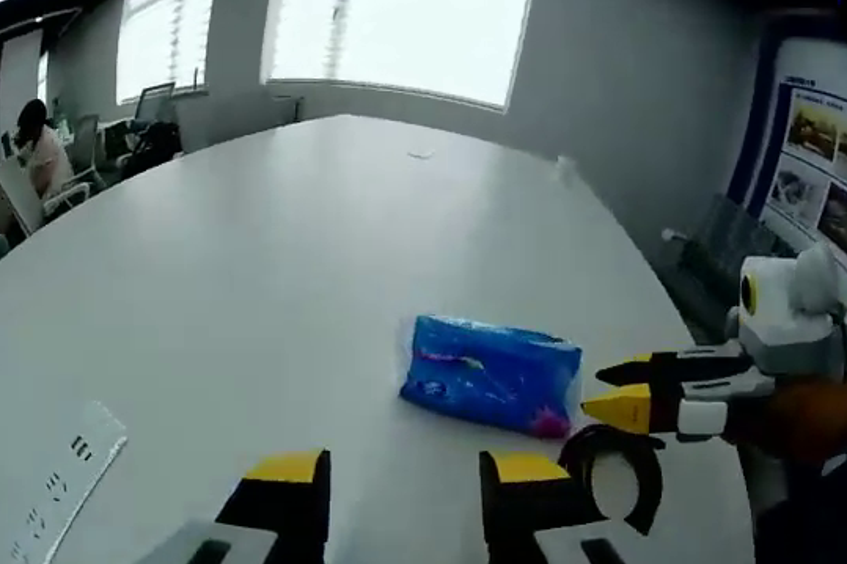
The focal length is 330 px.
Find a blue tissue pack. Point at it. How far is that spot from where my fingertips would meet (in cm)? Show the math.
Where the fingertips would meet: at (417, 420), depth ≈ 12.4 cm
Blue tissue pack: at (495, 376), depth ≈ 23.2 cm
Forward = object depth − fingertip depth = 23.2 − 12.4 = 10.8 cm
Right of the fingertips ≈ 5.5 cm
Down from the fingertips ≈ 1.1 cm
Total distance = √(forward² + right² + down²) = √(10.8² + 5.5² + 1.1²) = 12.2 cm
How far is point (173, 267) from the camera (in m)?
0.32
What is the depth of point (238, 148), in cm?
74.0
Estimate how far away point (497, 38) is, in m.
1.45
